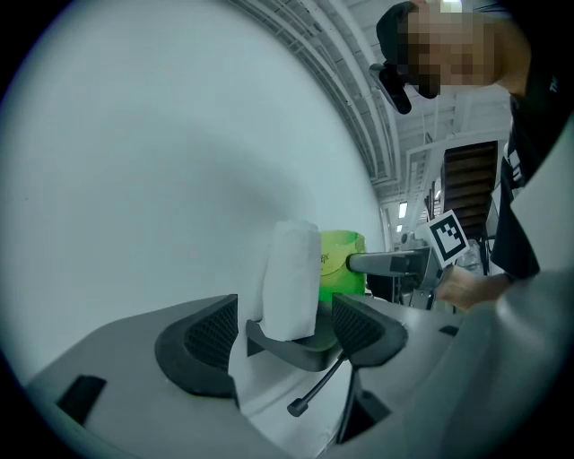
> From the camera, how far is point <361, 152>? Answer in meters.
~1.727m.
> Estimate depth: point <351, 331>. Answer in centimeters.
~6.2cm.
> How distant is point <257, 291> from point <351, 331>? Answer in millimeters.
~118mm.
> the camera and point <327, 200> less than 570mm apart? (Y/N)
Y.
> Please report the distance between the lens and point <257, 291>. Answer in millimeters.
~153mm.
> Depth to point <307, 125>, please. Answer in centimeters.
~35.0cm.
